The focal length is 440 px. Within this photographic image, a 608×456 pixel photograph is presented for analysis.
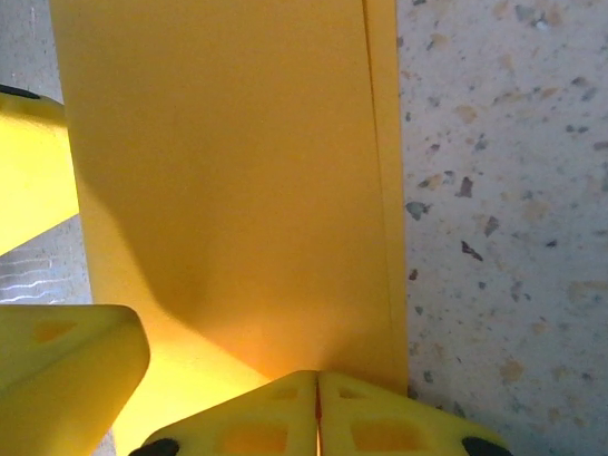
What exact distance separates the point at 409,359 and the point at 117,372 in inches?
2.02

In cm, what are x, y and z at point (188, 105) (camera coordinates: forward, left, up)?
(10.6, 2.8, 3.0)

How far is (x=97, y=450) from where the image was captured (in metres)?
0.260

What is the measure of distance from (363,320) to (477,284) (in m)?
0.024

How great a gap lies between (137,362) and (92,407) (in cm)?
1.1

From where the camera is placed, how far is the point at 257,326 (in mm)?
102

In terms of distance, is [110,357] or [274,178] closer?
[110,357]

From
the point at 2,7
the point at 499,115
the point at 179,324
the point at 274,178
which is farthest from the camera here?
the point at 2,7

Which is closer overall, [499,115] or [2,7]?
[499,115]

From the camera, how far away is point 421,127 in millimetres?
74

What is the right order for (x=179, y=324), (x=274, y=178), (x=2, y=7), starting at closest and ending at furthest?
(x=274, y=178), (x=179, y=324), (x=2, y=7)

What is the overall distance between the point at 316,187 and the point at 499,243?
0.118 ft

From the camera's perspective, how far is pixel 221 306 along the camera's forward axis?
0.108m

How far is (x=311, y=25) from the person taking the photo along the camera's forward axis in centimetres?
8.3

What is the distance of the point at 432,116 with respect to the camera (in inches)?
2.83

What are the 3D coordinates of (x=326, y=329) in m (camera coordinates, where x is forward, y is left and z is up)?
(0.090, -0.005, -0.021)

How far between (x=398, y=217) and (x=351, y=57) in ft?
0.100

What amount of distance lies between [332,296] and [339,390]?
18mm

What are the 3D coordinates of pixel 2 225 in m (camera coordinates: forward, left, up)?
(0.137, 0.094, 0.001)

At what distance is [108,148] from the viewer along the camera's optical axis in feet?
0.411

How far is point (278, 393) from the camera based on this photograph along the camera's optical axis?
0.080 m

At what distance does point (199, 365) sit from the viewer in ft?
0.385

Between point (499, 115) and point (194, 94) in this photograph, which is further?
point (194, 94)
